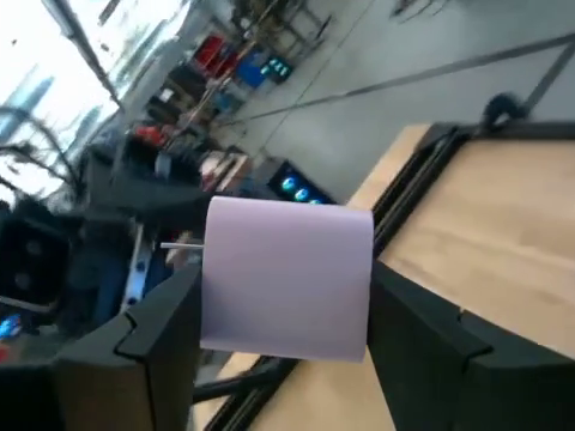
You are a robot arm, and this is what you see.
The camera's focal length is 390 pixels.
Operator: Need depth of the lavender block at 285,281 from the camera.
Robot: Around 10.2 cm.
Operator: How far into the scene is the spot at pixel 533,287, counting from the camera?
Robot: Around 43.0 cm.
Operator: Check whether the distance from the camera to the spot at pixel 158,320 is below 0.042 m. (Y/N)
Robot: N.
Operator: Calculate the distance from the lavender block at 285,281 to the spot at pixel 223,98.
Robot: Around 587.0 cm.
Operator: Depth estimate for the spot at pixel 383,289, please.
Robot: Around 9.1 cm.
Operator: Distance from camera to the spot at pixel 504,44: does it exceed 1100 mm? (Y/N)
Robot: Y.
